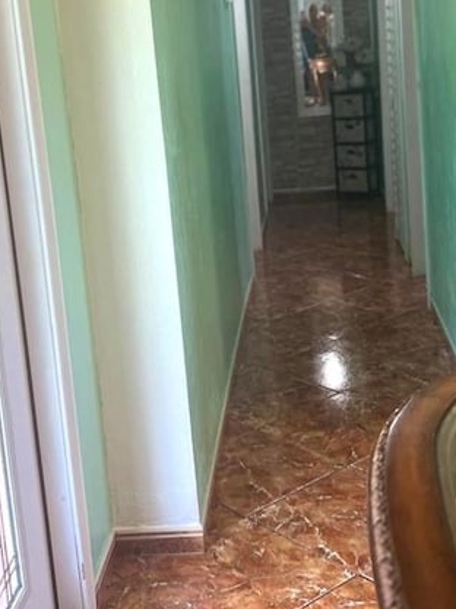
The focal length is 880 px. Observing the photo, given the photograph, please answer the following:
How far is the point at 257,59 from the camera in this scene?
664 cm

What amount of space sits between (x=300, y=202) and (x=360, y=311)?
280 centimetres

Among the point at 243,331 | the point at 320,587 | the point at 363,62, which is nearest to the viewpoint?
the point at 320,587

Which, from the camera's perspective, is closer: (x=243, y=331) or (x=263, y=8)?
(x=243, y=331)

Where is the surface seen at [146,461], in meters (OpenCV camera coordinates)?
(-0.23, 0.43, 2.52)

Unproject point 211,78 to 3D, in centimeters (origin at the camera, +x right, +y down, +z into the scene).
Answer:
(-7, -90, 342)

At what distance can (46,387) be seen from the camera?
82.5 inches

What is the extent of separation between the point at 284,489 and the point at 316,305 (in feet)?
5.95

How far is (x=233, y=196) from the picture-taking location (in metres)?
4.16

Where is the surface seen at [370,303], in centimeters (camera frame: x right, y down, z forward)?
(72, -1, 450)

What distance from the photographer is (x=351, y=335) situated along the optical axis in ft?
13.4

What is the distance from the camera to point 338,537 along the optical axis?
8.51 ft

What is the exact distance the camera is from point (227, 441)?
3.21m

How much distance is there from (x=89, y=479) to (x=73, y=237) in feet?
2.08

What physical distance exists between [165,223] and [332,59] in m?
5.13

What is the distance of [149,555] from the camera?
2.57 metres

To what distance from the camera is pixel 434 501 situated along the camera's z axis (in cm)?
110

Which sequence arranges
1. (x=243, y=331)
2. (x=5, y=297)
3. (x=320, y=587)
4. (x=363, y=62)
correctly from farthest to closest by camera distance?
(x=363, y=62)
(x=243, y=331)
(x=320, y=587)
(x=5, y=297)

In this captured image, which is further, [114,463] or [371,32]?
[371,32]

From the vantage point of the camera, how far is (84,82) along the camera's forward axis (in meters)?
2.21

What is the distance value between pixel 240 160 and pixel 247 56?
1.36 meters

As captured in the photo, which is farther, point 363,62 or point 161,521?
point 363,62

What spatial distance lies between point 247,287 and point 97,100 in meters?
2.52
